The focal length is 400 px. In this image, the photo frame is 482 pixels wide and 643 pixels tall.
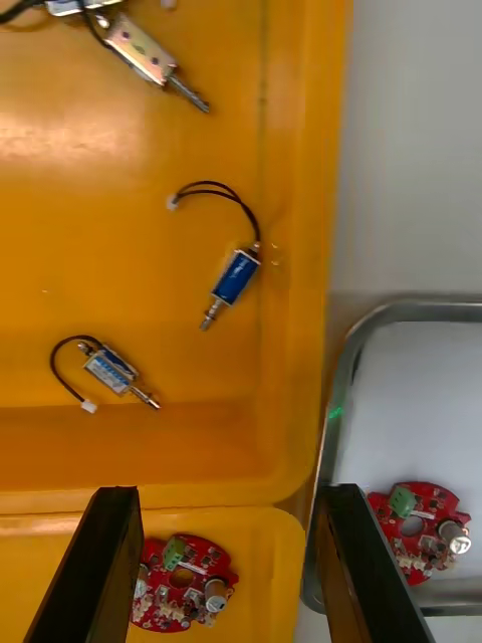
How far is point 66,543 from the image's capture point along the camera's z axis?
0.293 metres

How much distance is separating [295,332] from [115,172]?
123mm

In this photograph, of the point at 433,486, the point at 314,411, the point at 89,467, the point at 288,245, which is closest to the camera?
the point at 288,245

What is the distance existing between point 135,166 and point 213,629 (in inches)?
14.82

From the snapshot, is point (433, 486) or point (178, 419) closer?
point (178, 419)

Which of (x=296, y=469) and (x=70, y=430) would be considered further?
(x=70, y=430)

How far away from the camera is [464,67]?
0.196 metres

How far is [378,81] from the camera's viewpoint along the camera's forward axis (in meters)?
0.196

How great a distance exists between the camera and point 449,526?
288 millimetres

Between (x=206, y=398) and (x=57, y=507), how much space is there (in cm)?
10.0

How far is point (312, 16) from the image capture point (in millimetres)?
127

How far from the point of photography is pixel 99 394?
0.813ft

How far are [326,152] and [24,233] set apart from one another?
161 millimetres

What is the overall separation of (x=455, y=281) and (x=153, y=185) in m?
0.184

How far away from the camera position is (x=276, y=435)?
7.75 inches

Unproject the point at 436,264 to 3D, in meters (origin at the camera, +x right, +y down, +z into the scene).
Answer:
(0.121, -0.028, 0.231)

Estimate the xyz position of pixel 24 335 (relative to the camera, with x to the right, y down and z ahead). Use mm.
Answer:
(-122, 14, 231)

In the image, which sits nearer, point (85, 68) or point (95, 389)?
point (85, 68)

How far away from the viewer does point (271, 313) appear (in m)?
0.216

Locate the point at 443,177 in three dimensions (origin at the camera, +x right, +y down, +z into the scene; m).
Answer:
(0.116, -0.074, 0.214)

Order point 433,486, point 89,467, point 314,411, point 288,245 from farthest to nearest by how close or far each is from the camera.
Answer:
point 433,486, point 89,467, point 314,411, point 288,245

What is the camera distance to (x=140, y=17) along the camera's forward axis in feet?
0.588

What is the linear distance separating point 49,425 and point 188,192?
0.158m
